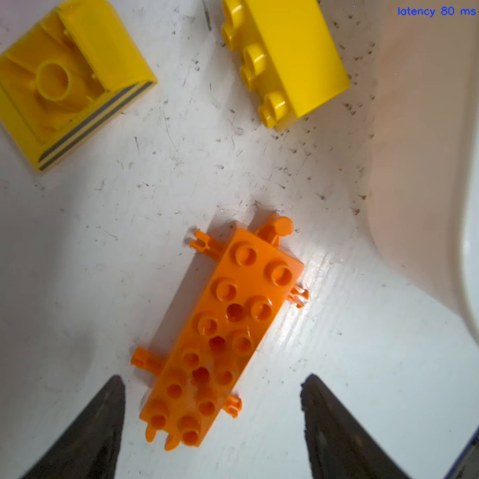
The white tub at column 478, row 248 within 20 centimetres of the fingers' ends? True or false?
True
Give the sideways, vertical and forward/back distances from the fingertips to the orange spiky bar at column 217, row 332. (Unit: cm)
Right by 0.3 centimetres, then up by 0.3 centimetres, then forward by 2.2 centimetres
